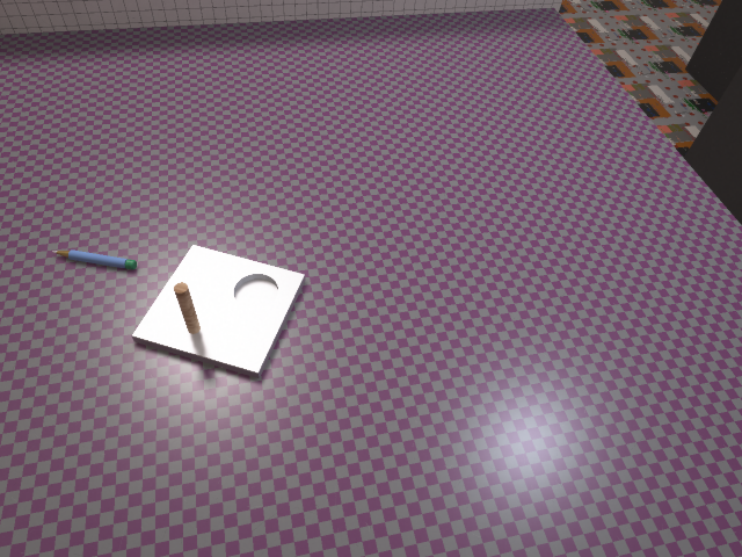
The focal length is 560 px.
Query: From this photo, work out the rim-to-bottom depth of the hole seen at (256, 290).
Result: 0.3 inches.
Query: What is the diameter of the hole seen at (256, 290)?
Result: 1.7 inches.
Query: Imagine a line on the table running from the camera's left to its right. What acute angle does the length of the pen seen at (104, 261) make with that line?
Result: 9°.
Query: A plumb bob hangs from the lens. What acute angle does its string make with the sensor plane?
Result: 51°.
